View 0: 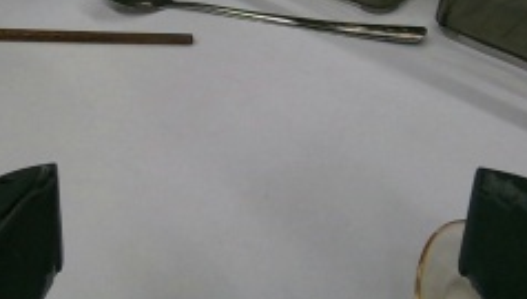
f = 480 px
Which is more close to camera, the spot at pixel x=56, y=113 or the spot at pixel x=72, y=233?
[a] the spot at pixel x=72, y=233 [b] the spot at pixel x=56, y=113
[a]
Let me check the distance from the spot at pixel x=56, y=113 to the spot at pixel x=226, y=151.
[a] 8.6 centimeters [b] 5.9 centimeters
[a]
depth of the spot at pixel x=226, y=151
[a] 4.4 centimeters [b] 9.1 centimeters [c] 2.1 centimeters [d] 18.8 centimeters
[d]
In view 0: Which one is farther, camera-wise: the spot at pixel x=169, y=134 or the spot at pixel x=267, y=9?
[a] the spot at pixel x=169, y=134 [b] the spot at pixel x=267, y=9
[b]
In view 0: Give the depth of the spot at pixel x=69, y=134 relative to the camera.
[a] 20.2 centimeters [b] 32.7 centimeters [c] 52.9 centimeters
[a]
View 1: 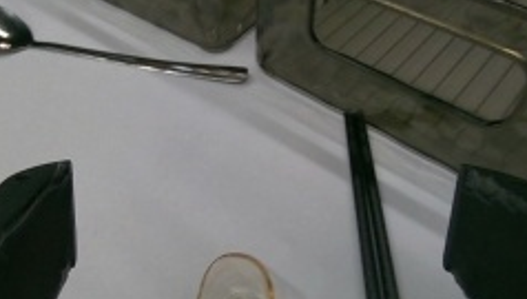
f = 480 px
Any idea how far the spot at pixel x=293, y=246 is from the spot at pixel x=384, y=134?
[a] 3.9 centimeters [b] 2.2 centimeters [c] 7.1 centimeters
[c]
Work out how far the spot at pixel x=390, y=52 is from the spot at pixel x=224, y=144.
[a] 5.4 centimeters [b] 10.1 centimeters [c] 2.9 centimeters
[b]
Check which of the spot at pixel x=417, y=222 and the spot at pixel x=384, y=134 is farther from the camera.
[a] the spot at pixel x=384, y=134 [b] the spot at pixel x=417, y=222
[a]
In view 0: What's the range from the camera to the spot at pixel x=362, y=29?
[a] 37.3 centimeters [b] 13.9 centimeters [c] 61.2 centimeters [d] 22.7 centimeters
[d]
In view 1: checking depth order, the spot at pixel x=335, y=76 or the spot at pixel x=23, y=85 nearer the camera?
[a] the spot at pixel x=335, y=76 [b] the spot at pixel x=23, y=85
[a]
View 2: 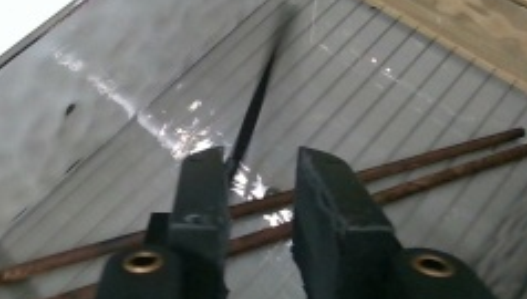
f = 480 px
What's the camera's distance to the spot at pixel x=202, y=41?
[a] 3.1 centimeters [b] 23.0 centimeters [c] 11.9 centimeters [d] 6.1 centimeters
[b]
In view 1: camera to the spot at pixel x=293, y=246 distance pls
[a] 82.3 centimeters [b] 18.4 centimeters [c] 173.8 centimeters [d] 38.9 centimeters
[b]
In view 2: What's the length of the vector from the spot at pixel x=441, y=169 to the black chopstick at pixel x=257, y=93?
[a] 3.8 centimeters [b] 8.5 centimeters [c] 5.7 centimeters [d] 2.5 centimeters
[b]
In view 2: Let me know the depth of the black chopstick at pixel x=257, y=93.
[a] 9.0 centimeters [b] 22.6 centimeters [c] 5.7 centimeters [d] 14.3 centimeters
[b]
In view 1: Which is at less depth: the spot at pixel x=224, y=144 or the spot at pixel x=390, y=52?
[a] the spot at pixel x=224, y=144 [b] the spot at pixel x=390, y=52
[a]
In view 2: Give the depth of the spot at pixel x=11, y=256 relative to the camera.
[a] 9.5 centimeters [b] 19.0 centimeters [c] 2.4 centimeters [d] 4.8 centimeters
[b]
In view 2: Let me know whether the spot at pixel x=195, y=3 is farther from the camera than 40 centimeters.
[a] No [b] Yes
[a]
